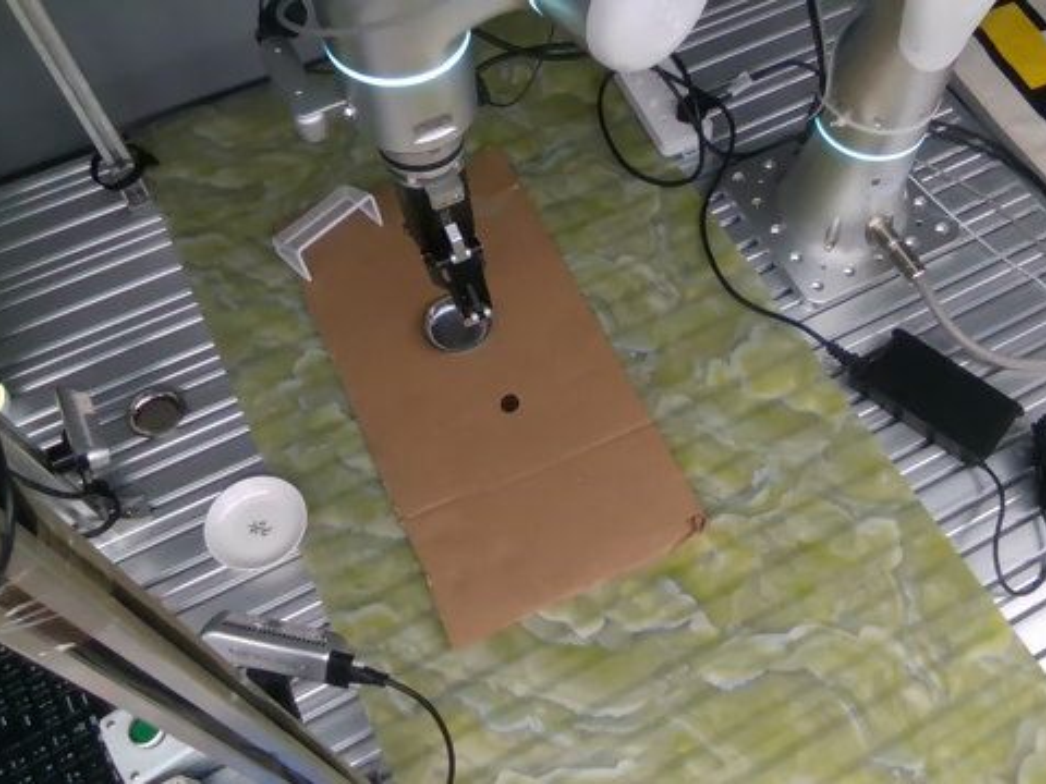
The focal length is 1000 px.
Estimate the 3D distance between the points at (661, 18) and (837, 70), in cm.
45.4
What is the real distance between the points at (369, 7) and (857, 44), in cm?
54.6
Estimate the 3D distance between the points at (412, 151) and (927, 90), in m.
0.545
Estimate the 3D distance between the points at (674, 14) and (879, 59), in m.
0.405
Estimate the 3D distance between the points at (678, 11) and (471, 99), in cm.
18.1
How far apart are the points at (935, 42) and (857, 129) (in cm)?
13.9
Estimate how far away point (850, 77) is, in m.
1.020
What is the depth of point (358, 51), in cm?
66.6
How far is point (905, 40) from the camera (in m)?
0.941
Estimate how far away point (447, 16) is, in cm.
66.5
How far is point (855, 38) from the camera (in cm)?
99.4
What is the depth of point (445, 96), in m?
0.719
